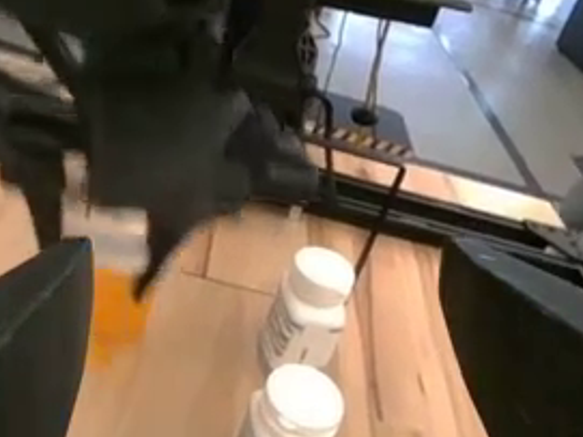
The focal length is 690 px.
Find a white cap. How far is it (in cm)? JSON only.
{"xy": [323, 270], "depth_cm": 43.6}
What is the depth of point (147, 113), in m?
0.256
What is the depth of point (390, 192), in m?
0.785
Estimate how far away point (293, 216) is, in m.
0.729
